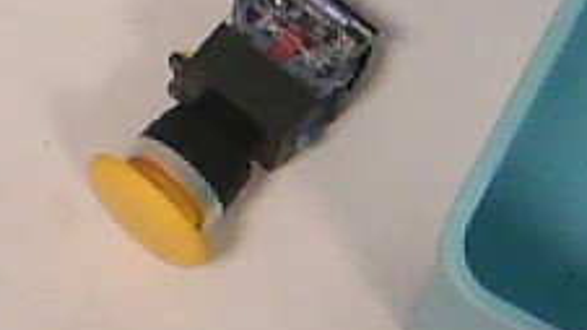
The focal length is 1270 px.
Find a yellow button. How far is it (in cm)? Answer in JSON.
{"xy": [141, 198], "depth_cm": 31.9}
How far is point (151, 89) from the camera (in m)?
0.356
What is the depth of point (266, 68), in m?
0.328
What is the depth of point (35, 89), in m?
0.354
